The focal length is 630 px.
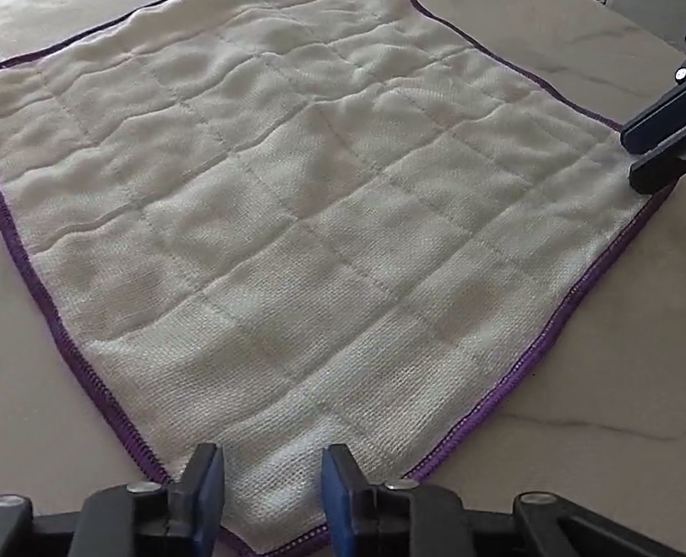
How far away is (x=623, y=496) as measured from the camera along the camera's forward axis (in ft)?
0.58

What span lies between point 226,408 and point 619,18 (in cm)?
44.5

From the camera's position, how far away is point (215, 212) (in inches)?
8.88

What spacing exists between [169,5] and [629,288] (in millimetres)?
283

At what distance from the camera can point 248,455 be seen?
16.6cm

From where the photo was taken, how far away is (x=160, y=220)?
0.724 ft

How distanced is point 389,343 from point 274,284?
4.3 centimetres

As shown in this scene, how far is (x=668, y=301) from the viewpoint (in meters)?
0.24

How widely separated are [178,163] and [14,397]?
11.7 centimetres

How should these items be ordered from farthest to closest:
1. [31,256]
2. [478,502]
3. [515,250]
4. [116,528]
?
[515,250] > [31,256] > [478,502] > [116,528]

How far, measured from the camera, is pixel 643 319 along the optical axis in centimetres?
22.8

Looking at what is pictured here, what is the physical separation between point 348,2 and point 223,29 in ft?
0.29

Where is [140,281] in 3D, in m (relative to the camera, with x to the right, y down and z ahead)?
(-0.067, 0.001, 0.201)

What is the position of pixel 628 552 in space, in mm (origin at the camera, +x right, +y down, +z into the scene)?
(41, 37, 76)

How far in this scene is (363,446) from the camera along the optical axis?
0.17 meters

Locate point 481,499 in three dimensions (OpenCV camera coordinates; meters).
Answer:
(0.041, 0.063, 0.171)

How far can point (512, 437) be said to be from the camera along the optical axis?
18.6cm

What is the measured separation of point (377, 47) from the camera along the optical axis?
0.33 m

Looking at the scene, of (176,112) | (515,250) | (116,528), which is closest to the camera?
(116,528)

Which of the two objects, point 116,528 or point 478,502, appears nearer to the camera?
point 116,528

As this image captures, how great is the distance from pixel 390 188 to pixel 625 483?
0.464 ft

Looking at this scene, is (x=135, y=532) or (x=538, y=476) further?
(x=538, y=476)

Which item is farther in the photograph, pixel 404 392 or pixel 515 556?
pixel 404 392
